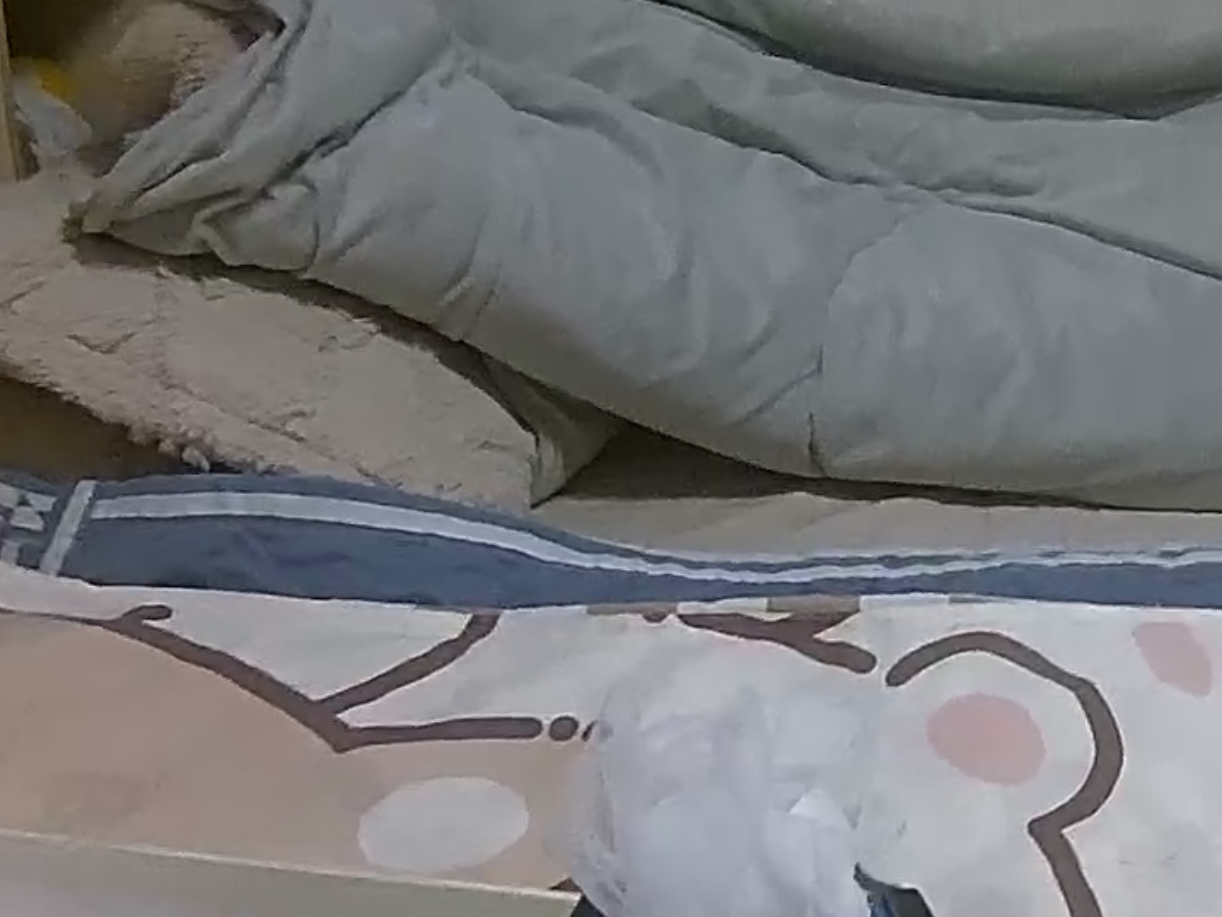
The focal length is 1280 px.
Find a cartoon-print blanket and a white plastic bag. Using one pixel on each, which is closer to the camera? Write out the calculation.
Cartoon-print blanket: at (1217, 810), depth ≈ 48.7 cm
White plastic bag: at (715, 818), depth ≈ 14.3 cm
Comparison: 14.3 < 48.7
Closer to the camera: white plastic bag
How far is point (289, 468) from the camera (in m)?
0.587
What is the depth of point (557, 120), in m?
0.714
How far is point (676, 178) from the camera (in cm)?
69.2
